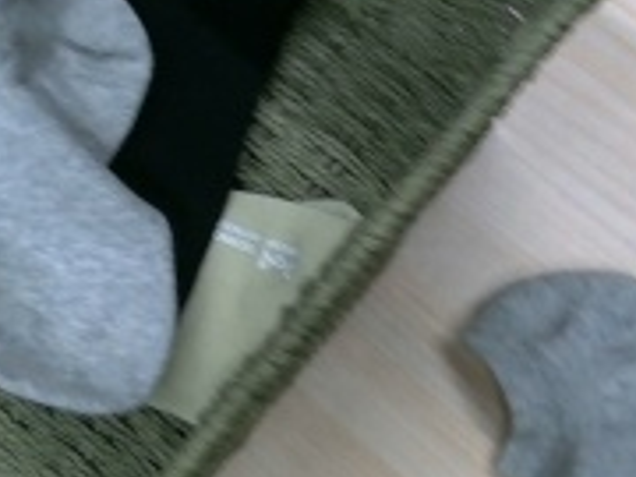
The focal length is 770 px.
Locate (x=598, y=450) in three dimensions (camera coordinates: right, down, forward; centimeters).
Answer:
(8.5, 6.5, 24.7)

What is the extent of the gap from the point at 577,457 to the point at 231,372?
110 mm

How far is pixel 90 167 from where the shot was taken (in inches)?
8.73

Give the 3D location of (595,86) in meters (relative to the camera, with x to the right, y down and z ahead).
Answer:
(0.099, -0.055, 0.284)

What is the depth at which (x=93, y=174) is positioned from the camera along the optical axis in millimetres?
221

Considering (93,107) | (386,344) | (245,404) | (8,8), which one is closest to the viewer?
(245,404)

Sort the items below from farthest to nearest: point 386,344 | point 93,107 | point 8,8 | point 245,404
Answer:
1. point 386,344
2. point 93,107
3. point 8,8
4. point 245,404

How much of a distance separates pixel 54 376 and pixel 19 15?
4.26 inches

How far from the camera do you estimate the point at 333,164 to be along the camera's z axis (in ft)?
0.893

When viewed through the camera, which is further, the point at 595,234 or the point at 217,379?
the point at 595,234

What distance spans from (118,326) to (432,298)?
109 mm

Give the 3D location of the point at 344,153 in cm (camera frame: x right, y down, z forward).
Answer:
(0.9, -3.0, 27.3)

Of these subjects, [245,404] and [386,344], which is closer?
[245,404]

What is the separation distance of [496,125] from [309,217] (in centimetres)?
8.0

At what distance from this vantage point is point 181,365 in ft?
0.786

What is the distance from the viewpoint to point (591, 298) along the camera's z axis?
25.5 centimetres

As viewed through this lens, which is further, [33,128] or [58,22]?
[58,22]

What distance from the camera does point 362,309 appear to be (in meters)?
0.270

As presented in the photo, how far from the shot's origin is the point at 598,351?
0.810 feet

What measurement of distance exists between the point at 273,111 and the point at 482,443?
13.4 cm

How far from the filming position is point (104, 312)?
226mm

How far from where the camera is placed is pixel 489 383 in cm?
26.8

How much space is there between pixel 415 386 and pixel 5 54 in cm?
17.0
